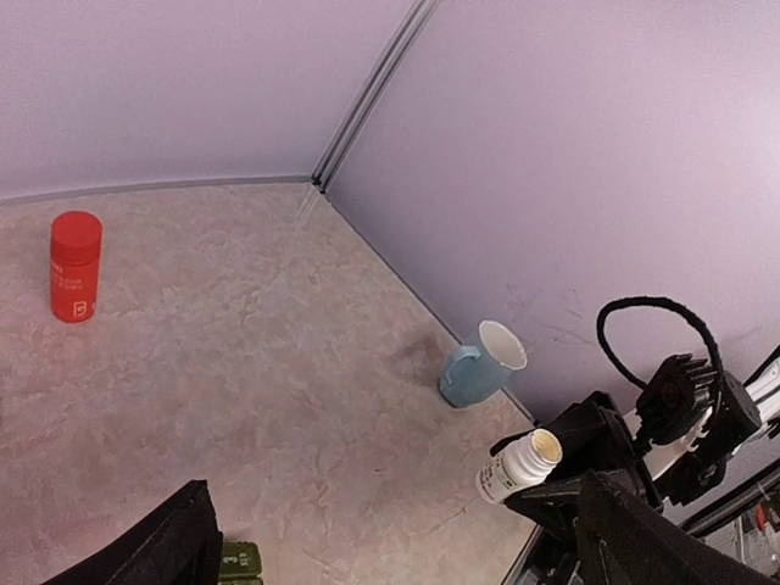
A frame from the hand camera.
Which side border of the image, right or left, has less space between it and the small white bottle located at [524, 463]? right
Wiping the photo from its right edge toward its left edge, which gets reached sooner, the orange bottle located at [77, 230] or the small white bottle located at [524, 463]? the small white bottle
Trimming one side off the image so that the orange bottle located at [77, 230] stays in, which side goes, the right or left? right
With equal real widths, which would appear wider in the image: the pale blue mug or the small white bottle located at [524, 463]? the small white bottle
With y growing downward, would a filter keeping objects whose y is smaller than the y of the orange bottle located at [77, 230] keep the pale blue mug? no
Working up from the photo's lower edge, would the pale blue mug be met later than the orange bottle located at [77, 230]? no
